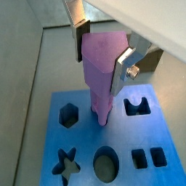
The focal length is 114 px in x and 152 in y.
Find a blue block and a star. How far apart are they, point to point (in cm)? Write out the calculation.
Blue block: pixel (156, 120), depth ~ 21.9 cm
Star: pixel (67, 163), depth ~ 23.3 cm
Difference across the image ~ 18.9 cm
Depth difference = 23.3 - 21.9 = 1.4 cm
Straight-line distance = sqrt(difference across the image**2 + depth difference**2) = sqrt(18.9**2 + 1.4**2) = 19.0 cm
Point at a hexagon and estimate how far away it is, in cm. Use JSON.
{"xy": [67, 114], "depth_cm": 25.8}
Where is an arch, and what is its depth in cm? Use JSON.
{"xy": [136, 107], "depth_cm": 23.9}
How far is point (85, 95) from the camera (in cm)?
25.0
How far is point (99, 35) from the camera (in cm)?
14.2
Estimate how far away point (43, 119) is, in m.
0.283
